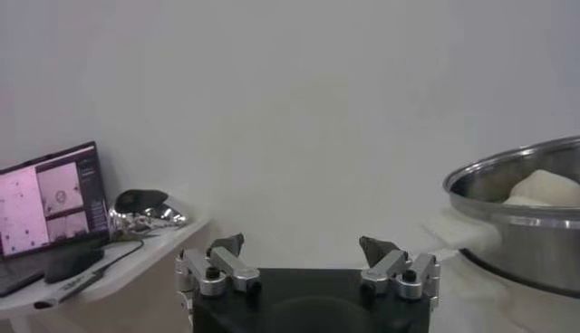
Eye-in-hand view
direct distance the point at [94, 25]–the laptop @ [48, 196]: 42.5 centimeters
proximity winner the point at [11, 179] vs the point at [457, 214]: The point at [457, 214]
nearer of the point at [563, 148] and the point at [150, 286]: The point at [563, 148]
